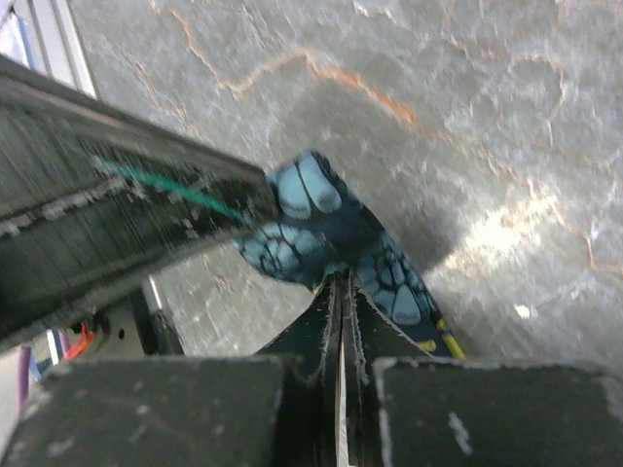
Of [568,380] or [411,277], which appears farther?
[411,277]

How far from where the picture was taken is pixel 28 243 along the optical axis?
97 millimetres

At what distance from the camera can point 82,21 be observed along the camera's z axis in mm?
339

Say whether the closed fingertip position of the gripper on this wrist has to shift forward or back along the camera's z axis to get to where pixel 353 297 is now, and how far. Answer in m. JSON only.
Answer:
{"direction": "back", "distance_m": 0.030}

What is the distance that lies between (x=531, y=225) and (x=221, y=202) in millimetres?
99

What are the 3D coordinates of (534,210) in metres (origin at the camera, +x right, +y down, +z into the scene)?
(0.074, -0.008, 0.133)

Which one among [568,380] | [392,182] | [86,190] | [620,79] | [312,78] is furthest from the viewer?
[312,78]

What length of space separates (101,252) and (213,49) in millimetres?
174

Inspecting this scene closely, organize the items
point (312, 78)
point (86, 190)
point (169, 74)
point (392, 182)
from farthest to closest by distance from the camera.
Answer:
point (169, 74) → point (312, 78) → point (392, 182) → point (86, 190)

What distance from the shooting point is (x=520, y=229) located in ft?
0.443

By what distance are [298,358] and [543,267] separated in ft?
0.310

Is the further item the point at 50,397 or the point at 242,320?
the point at 242,320

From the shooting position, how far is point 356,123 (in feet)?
0.585

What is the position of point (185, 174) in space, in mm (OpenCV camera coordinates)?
(-29, -14, 101)

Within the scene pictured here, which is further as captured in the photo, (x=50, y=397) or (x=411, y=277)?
(x=411, y=277)

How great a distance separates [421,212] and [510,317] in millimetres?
49

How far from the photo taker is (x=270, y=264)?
121 mm

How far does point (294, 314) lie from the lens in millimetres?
189

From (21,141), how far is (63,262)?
2.8 cm

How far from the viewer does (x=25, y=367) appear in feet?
1.048

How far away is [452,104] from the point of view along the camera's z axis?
0.154m

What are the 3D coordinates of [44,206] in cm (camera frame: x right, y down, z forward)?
(-5.7, -0.6, 9.5)

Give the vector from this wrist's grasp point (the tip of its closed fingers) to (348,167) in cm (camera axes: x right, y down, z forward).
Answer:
(0.5, -4.5, 2.9)

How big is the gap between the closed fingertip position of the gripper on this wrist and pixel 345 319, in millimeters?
47

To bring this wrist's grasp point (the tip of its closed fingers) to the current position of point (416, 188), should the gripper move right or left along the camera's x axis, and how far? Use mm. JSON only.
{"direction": "right", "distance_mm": 29}

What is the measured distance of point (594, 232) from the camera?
4.81 inches

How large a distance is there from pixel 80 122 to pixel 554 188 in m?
0.133
